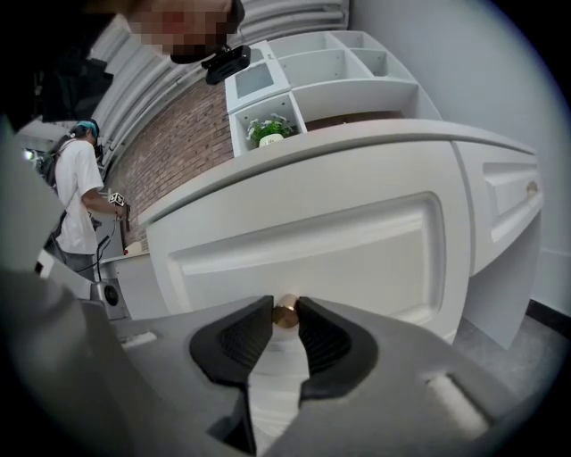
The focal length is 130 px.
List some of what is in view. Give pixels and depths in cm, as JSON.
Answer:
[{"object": "white panelled drawer", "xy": [348, 241], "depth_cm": 10.5}, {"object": "small brass knob", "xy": [285, 315], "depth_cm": 9.7}]

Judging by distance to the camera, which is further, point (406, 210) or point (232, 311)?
point (406, 210)

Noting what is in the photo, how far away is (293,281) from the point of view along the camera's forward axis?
111mm

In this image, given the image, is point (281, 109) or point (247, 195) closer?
point (247, 195)

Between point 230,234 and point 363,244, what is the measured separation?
114 millimetres

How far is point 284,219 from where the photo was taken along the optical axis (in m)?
0.11

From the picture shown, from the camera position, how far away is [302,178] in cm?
10.4

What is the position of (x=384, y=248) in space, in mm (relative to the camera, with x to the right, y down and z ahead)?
(84, 16, 100)

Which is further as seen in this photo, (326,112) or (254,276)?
(326,112)

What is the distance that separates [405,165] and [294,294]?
0.498ft

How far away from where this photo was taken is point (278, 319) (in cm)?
9.8

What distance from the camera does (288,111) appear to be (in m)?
0.52

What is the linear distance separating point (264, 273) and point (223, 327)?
61 millimetres

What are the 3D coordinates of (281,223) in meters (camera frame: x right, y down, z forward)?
(-0.004, -0.005, 0.108)

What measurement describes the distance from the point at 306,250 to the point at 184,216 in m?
0.13

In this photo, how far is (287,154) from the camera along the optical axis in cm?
10.1

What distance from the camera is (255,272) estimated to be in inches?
4.56

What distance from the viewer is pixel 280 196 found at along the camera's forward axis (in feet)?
0.35
